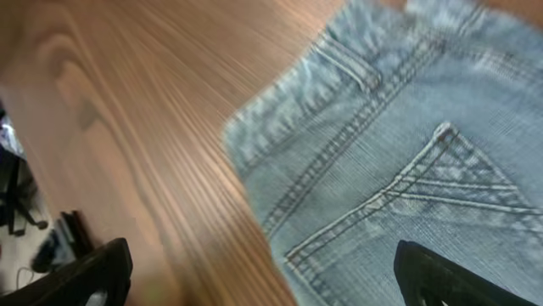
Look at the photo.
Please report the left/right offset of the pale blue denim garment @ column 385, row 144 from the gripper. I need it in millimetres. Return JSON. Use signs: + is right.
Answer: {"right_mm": 69}
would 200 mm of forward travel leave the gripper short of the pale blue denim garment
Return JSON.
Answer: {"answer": false}
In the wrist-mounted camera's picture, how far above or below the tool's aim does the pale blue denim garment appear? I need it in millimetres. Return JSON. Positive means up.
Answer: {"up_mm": 7}
